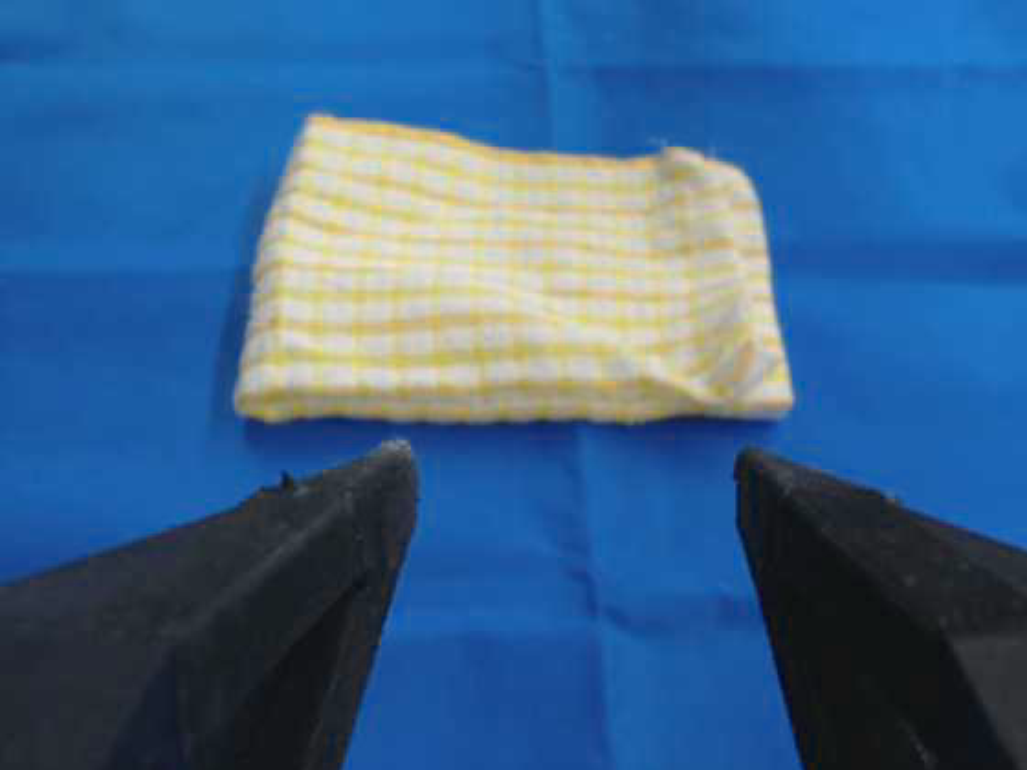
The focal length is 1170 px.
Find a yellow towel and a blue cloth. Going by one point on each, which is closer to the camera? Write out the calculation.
Yellow towel: pixel (446, 279), depth ≈ 42.0 cm
Blue cloth: pixel (960, 160), depth ≈ 50.5 cm
Compare the depths: 42.0 < 50.5
Closer: yellow towel
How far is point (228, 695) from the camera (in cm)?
9.9
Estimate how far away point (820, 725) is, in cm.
13.0
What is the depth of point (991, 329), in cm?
43.9
